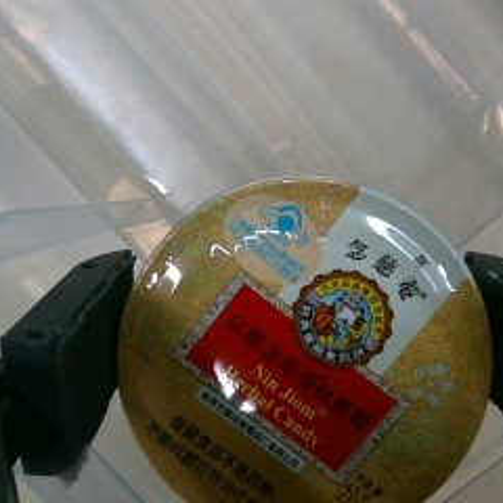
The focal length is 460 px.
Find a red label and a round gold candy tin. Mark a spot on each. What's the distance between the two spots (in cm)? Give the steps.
Red label: pixel (315, 399), depth ~ 7.2 cm
Round gold candy tin: pixel (304, 348), depth ~ 7.1 cm
Difference across the image ~ 0.8 cm
Depth difference = 7.2 - 7.1 = 0.1 cm
Total distance = sqrt(difference across the image**2 + depth difference**2) = sqrt(0.8**2 + 0.1**2) = 0.8 cm
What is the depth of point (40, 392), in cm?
6.3
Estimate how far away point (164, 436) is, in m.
0.073
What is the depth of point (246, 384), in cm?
7.2
